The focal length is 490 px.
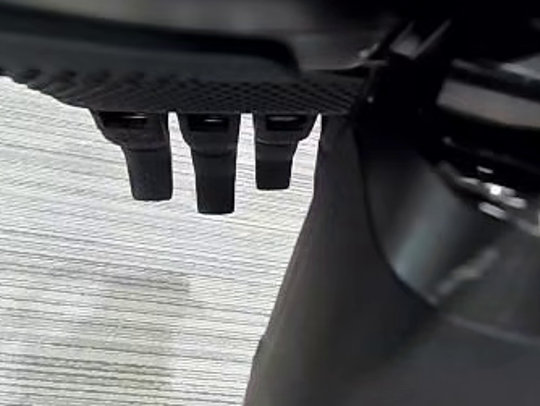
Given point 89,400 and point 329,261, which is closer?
point 329,261

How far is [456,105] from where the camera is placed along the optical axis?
65 mm

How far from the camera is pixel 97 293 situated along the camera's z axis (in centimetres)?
67.4

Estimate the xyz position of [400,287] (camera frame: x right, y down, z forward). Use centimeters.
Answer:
(1.8, 1.2, 7.0)

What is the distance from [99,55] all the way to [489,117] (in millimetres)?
53

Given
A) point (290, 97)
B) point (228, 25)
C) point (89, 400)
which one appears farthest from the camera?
point (89, 400)

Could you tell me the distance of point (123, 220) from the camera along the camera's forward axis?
0.720 metres

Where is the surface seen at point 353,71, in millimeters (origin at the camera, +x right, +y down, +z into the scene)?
(13, -20, 74)

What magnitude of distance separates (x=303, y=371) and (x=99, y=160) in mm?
715

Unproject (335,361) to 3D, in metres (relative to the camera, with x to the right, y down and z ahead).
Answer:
(0.011, 0.026, 0.082)

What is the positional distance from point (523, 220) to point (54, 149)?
2.516 ft

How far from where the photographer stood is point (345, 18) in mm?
60

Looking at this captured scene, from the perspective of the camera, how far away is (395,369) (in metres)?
0.076

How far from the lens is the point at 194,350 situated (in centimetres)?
67.3

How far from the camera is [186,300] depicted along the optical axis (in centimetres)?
69.6

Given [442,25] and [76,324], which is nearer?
[442,25]

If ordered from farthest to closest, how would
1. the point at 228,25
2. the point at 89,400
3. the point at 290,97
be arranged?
the point at 89,400 → the point at 290,97 → the point at 228,25

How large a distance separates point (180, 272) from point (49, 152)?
266 millimetres

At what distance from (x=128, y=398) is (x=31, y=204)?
0.964 ft

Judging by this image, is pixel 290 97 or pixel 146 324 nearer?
pixel 290 97

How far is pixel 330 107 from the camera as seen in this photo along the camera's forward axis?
0.081 metres

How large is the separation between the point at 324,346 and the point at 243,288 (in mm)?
644

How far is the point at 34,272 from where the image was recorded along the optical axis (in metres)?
0.667
